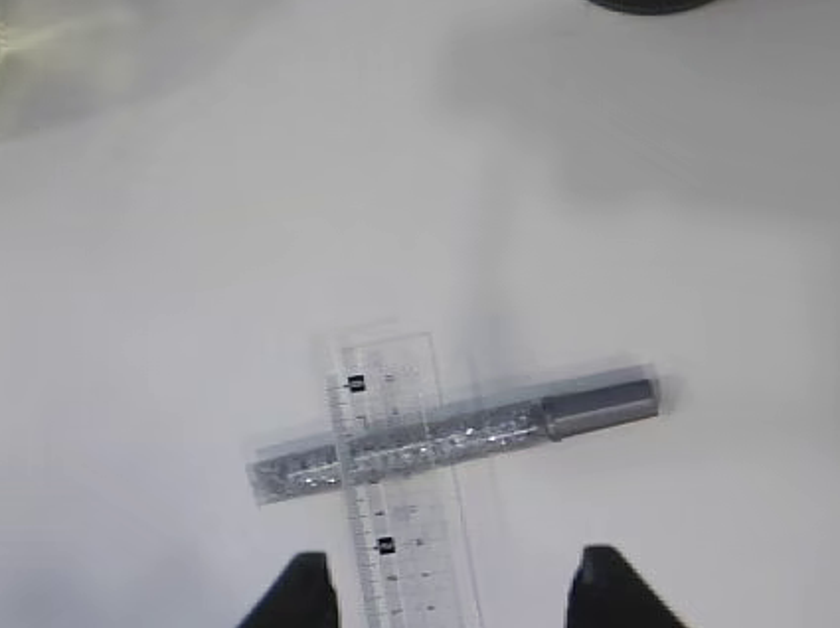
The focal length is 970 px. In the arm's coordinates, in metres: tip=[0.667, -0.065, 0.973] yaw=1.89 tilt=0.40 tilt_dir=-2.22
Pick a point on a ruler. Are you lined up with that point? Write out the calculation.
Ruler: pixel (404, 510)
Where the gripper would land: (569, 401)
Gap right in the image ≈ -0.053 m
Gap up in the image ≈ -0.037 m
Image right, in the arm's axes = (cos(yaw), sin(yaw)) = (cos(1.89), sin(1.89)) = (-0.314, 0.949)
Image up, in the arm's axes = (-sin(yaw), cos(yaw)) = (-0.949, -0.314)
Move = gap right * image right + gap up * image up = -0.053 * (-0.314, 0.949) + (-0.037) * (-0.949, -0.314) = (0.052, -0.039) m
Goal = tip + move = (0.667, -0.065) + (0.052, -0.039) = (0.719, -0.104) m
Distance to move = sqrt(0.052^2 + (-0.039)^2) = 0.065 m
Lined up (within 0.02 m)? 0.065 >= 0.02, so no
